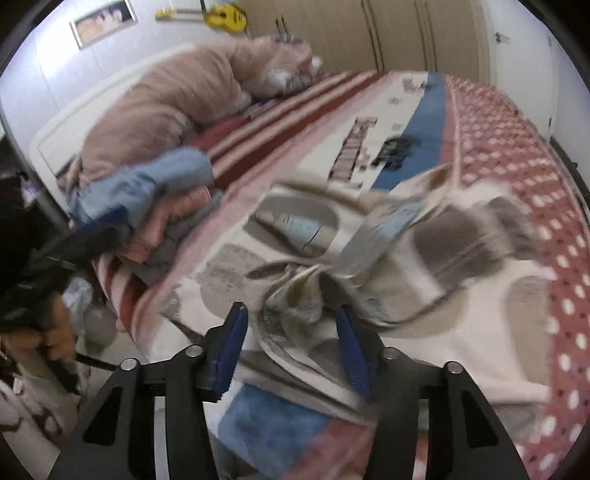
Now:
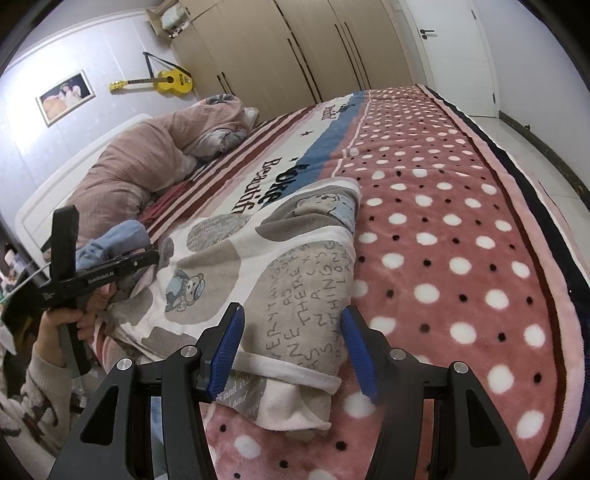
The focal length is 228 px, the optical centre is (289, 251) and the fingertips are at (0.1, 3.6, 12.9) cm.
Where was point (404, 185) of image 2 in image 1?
[529, 209]
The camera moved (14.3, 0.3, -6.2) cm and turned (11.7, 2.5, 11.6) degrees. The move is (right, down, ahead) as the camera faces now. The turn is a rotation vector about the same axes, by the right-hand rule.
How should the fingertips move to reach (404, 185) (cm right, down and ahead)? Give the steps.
Same point in image 1: (529, 209)
Lens distortion: too large to triangulate
Estimated depth ≈ 24.8 cm
Right of the camera ≈ 14.2 cm
Down from the camera ≈ -8.1 cm
From the fingertips = (right, down, depth) − fingertips = (14.2, -8.1, 24.8) − (0.1, 3.6, 12.9) = (14.1, -11.7, 11.9) cm
Between the fingers? no
